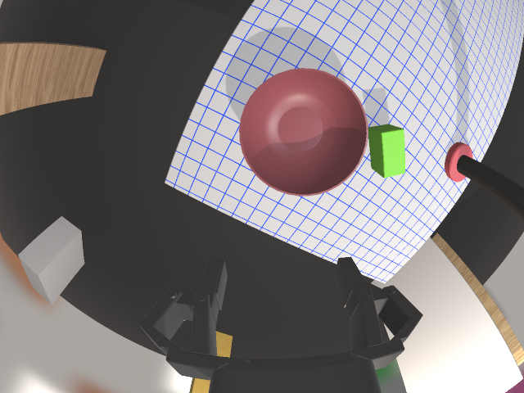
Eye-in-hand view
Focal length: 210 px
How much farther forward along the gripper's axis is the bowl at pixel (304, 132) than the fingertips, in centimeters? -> 25.6 centimeters
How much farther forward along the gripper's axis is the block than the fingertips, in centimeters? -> 20.4 centimeters
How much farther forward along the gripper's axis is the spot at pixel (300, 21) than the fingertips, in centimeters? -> 25.8 centimeters
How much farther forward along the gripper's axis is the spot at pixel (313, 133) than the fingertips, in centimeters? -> 25.5 centimeters
